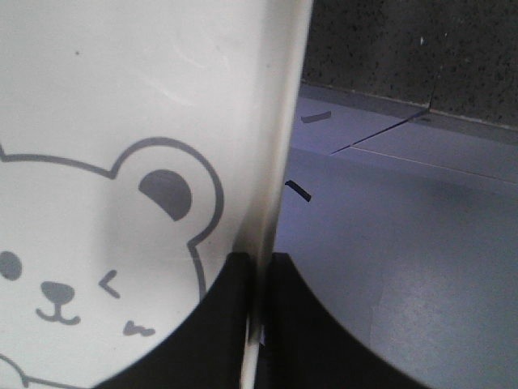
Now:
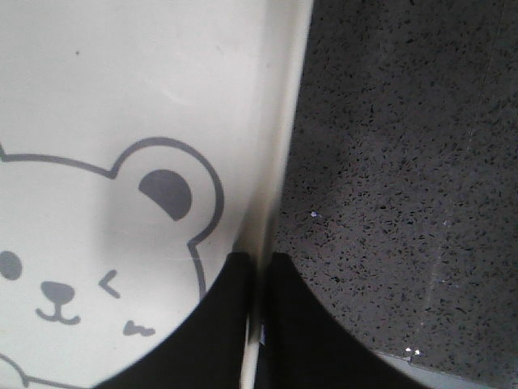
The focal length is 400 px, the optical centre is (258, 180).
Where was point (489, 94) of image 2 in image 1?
out of view
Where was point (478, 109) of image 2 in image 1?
out of view
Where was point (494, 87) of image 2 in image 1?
out of view
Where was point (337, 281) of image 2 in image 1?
[356, 32]
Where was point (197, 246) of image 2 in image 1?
moved
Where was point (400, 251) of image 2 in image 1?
out of view
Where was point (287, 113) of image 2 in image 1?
moved
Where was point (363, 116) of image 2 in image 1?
out of view
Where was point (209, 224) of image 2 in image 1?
moved
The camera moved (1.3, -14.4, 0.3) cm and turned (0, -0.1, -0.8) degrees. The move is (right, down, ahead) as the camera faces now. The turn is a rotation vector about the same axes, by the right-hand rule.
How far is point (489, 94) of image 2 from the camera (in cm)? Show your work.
Match in image 1: out of view, so can't triangulate
Depth ≈ 22.3 cm
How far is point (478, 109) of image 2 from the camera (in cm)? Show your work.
Match in image 1: out of view, so can't triangulate
Depth ≈ 22.4 cm
